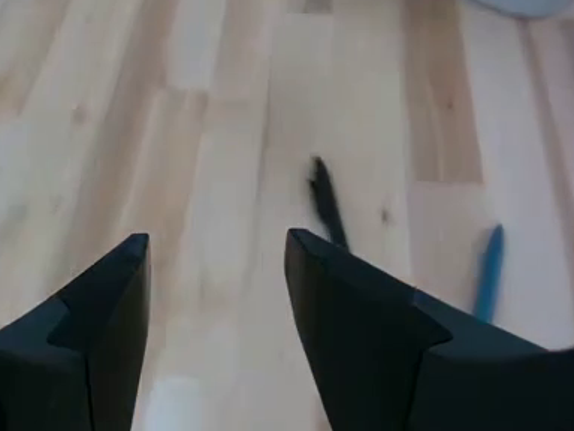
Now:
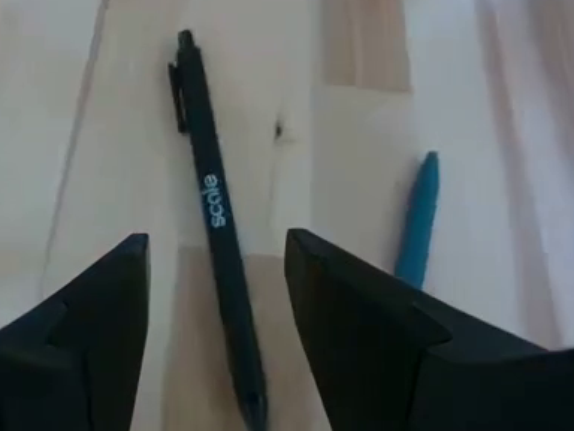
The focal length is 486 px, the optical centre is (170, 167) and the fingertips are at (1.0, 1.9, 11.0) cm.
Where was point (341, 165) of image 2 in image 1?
[431, 237]
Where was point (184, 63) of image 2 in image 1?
[318, 178]
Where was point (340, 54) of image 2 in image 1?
[426, 159]
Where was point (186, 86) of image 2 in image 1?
[319, 193]
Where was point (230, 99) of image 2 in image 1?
[350, 198]
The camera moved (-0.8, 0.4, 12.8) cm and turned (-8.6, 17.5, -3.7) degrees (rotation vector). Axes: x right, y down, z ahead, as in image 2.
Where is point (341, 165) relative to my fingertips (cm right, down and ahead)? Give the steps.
In image 1: (431, 237)
Lens distortion: small
Corrected for the turn = (431, 237) rotated by (8.6, -17.5, 3.7) degrees = (258, 170)
Shift in x = 258 - 341 = -83 px
Pixels from centre = 258 - 170 = 88 px
Depth = (focal length · move right - pixels from centre · move ahead) / shift = (486 · (-0.8) - 88 · 12.8) / (-83) = (-388.8 - 1126.4) / (-83) = -1515.2 / (-83) = 18.3 cm
Right of the camera = (x - centre x) · depth / focal length = (341 - 170) · 18.3 / 486 = 6.4 cm
Down from the camera = (y - centre y) · depth / focal length = (165 - 167) · 18.3 / 486 = -0.1 cm
Offset = (right, down, depth) - fingertips = (6.4, -0.1, 18.3) - (1.0, 1.9, 11.0) = (5.4, -2.0, 7.3) cm
Would the fingertips close on that exact spot? no
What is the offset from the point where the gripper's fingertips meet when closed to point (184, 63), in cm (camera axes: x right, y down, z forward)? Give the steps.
In image 1: (318, 178)
Lens distortion: small
Corrected for the turn = (318, 178) rotated by (8.6, -17.5, 3.7) degrees = (167, 110)
Shift in y = 110 - 63 = 47 px
Pixels from centre = 110 - 167 = -57 px
Depth = (focal length · move down - pixels from centre · move ahead) / shift = (486 · 0.4 - (-57) · 12.8) / 47 = (194.4 - (-729.6)) / 47 = 924 / 47 = 19.7 cm
Right of the camera = (x - centre x) · depth / focal length = (184 - 170) · 19.7 / 486 = 0.6 cm
Down from the camera = (y - centre y) · depth / focal length = (63 - 167) · 19.7 / 486 = -4.2 cm
Offset = (right, down, depth) - fingertips = (0.6, -4.2, 19.7) - (1.0, 1.9, 11.0) = (-0.4, -6.1, 8.7) cm
Would the fingertips close on that exact spot? no
